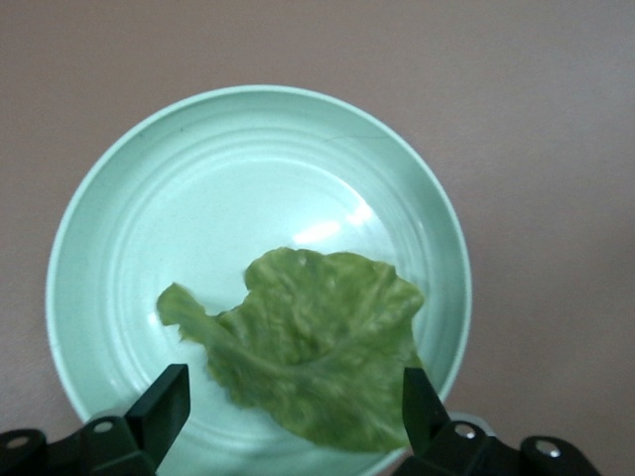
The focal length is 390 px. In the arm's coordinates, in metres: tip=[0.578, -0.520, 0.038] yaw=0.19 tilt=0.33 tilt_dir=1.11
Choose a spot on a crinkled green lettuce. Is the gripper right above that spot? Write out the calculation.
Crinkled green lettuce: at (317, 338)
Where the gripper would land: (292, 381)
Gap right in the picture ≈ 0.014 m
Gap up in the picture ≈ 0.019 m
Picture right, in the arm's axes = (cos(yaw), sin(yaw)) = (cos(0.19), sin(0.19)) = (0.982, 0.189)
Picture up, in the arm's axes = (-sin(yaw), cos(yaw)) = (-0.189, 0.982)
Move = gap right × picture right + gap up × picture up = 0.014 × (0.982, 0.189) + 0.019 × (-0.189, 0.982) = (0.010, 0.021) m
Target = tip + move = (0.578, -0.520) + (0.010, 0.021) = (0.588, -0.499) m
Distance to move = √(0.010² + 0.021²) = 0.023 m
Lined up (within 0.02 m)? 0.023 ≥ 0.02, so no
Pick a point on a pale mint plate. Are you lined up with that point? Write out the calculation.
Pale mint plate: at (198, 198)
Where the gripper would land: (292, 381)
Gap right in the picture ≈ -0.046 m
Gap up in the picture ≈ 0.091 m
Picture right, in the arm's axes = (cos(yaw), sin(yaw)) = (cos(0.19), sin(0.19)) = (0.982, 0.189)
Picture up, in the arm's axes = (-sin(yaw), cos(yaw)) = (-0.189, 0.982)
Move = gap right × picture right + gap up × picture up = -0.046 × (0.982, 0.189) + 0.091 × (-0.189, 0.982) = (-0.062, 0.081) m
Target = tip + move = (0.578, -0.520) + (-0.062, 0.081) = (0.516, -0.439) m
Distance to move = √((-0.062)² + 0.081²) = 0.102 m
Lined up (within 0.02 m)? 0.102 ≥ 0.02, so no
